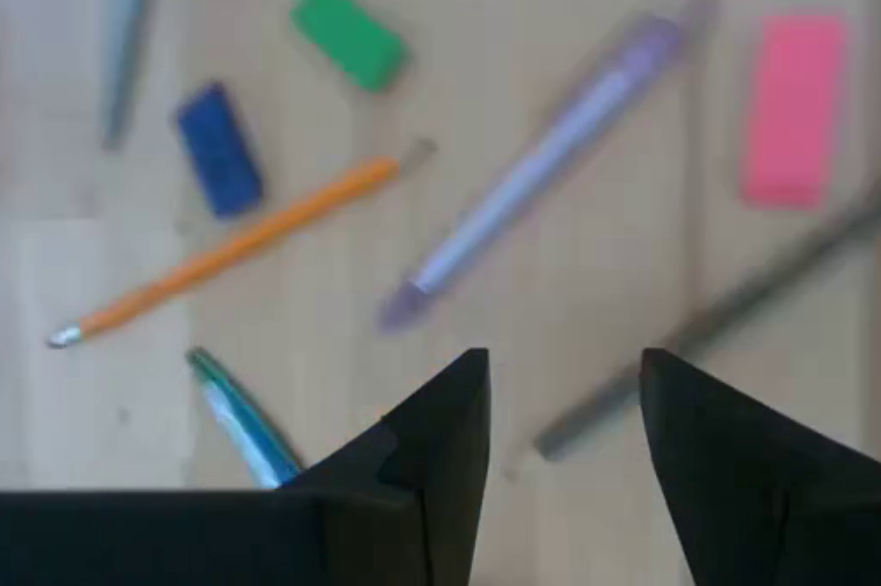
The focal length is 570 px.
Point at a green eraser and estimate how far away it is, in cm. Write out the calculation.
Position in the image: (363, 46)
Endpoints: (327, 55), (365, 12)
Size in pixels = sqrt((365 - 327)**2 + (55 - 12)**2) = 57 px
Real size ~ 1.9 cm
Depth = focal length * real size / size in pixels = 570 * 1.9 / 57 = 19.0 cm
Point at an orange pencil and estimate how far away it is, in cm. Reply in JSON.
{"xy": [378, 169], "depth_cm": 18.8}
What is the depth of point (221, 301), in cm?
21.4
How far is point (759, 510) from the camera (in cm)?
6.4
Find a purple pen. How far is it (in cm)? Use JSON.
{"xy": [653, 44], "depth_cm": 15.9}
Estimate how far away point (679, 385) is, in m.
0.088
